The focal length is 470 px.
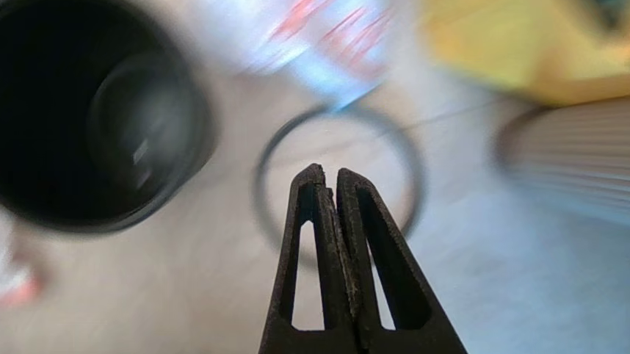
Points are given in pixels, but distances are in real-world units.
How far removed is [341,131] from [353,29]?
152mm

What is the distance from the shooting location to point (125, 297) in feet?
2.401

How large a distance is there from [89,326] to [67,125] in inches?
12.87

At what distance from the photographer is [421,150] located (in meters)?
0.728

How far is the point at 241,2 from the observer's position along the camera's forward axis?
0.590 metres

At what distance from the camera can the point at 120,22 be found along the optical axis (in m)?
0.553

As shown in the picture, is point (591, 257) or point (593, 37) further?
point (591, 257)

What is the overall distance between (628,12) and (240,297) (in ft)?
1.977

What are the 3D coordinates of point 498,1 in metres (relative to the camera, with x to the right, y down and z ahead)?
(0.209, -0.202, 0.560)

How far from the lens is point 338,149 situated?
728 mm

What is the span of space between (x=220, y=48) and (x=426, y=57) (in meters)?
0.305

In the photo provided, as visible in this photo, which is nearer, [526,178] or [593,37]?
[593,37]

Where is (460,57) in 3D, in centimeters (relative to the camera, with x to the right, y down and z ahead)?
(19.5, -16.1, 65.8)

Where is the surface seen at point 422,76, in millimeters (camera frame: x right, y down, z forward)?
(157, -148, 718)

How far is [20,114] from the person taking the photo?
21.51 inches

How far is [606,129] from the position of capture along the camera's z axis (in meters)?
0.467

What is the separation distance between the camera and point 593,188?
495mm

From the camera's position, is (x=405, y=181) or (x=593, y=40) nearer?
(x=593, y=40)

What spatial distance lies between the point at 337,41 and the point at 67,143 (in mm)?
394

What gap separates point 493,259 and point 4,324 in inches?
31.28

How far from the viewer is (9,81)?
1.706ft
